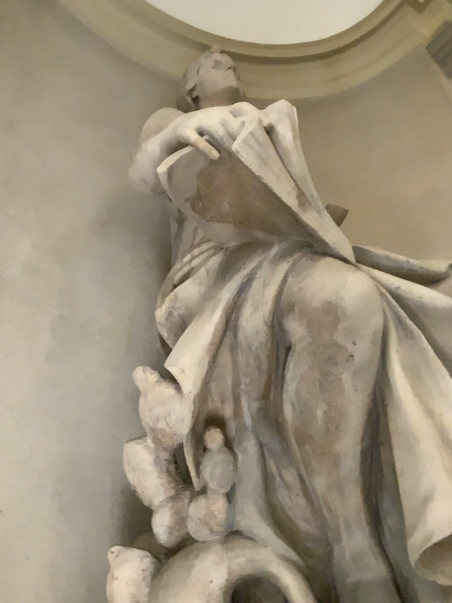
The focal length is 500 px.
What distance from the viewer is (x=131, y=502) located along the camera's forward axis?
1946 millimetres

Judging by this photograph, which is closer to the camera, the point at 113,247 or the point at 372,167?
the point at 113,247

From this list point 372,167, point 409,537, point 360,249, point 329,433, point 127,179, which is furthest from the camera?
point 372,167

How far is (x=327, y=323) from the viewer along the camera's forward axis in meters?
1.26

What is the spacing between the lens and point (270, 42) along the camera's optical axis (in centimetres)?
401

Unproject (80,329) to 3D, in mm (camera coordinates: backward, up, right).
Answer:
(-2125, -126, -621)

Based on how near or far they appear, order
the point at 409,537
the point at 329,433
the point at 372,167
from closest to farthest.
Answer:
the point at 409,537 → the point at 329,433 → the point at 372,167

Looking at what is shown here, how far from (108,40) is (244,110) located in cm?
249

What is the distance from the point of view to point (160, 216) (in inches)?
114

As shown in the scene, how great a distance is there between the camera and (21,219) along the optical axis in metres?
2.10

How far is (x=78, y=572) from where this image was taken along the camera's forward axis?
1.67m

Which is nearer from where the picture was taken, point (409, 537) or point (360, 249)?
point (409, 537)

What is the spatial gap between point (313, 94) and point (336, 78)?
0.78 feet

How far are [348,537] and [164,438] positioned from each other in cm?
59

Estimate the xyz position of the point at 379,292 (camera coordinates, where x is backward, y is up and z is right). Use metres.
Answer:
(-1.37, 0.02, 0.41)

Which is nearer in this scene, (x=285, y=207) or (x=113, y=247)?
(x=285, y=207)

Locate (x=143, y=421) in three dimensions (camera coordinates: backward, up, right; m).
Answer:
(-1.51, -0.37, -0.25)

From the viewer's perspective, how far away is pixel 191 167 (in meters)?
1.45

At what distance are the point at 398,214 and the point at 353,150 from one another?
0.67 m

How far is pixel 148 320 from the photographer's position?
245 centimetres

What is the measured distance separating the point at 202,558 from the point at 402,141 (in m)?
3.18

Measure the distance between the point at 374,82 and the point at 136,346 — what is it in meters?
2.97

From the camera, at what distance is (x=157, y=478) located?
1490 mm
